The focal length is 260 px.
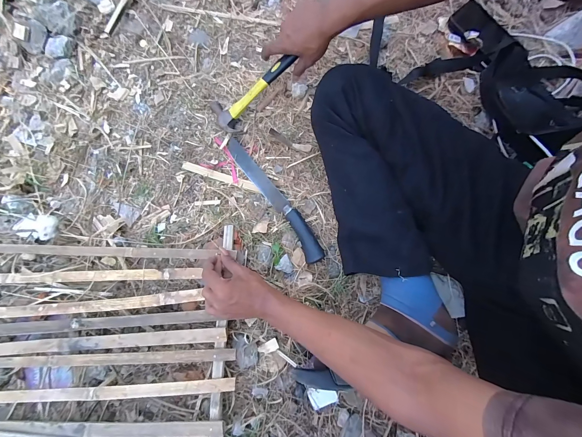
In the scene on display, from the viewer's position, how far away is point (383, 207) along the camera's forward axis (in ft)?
1.38

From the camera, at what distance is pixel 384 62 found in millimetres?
567

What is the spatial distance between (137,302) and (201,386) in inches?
6.95

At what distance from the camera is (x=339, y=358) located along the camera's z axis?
12.18 inches

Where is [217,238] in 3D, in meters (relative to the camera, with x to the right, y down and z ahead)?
(-0.139, 0.037, 0.494)

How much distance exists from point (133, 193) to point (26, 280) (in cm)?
23.4

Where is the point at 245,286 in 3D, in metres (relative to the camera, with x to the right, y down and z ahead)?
(-0.070, 0.105, 0.400)

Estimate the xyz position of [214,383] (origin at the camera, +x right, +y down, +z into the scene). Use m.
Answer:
(-0.123, 0.265, 0.420)

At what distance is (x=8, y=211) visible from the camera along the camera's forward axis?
1.702 ft

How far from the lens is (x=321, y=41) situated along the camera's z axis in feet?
1.32

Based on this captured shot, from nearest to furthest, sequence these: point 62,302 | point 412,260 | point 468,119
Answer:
point 412,260 < point 62,302 < point 468,119

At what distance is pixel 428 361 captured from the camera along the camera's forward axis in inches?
10.66

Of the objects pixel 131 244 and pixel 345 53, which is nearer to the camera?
pixel 131 244

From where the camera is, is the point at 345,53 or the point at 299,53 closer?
the point at 299,53

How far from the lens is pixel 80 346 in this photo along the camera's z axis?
44.8 centimetres

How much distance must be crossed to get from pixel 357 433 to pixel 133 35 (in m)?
0.94

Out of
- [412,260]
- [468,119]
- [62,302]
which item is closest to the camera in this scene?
[412,260]

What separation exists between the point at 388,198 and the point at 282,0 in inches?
20.71

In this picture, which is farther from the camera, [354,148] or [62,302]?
[62,302]

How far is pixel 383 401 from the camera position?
0.862 ft

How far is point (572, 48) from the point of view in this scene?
1.783ft

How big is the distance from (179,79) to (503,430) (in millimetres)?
719

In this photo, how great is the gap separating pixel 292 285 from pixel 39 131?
2.110 feet
